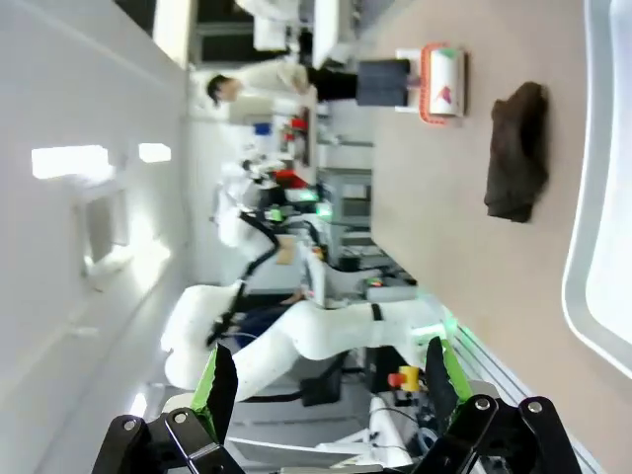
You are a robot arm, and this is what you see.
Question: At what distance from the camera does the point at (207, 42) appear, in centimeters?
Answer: about 513.4cm

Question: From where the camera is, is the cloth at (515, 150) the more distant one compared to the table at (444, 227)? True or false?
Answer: false

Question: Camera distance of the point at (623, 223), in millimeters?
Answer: about 242mm

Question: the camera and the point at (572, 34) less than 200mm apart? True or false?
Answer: false

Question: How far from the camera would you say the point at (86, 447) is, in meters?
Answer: about 1.943m

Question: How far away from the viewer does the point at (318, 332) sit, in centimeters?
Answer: about 78.9cm

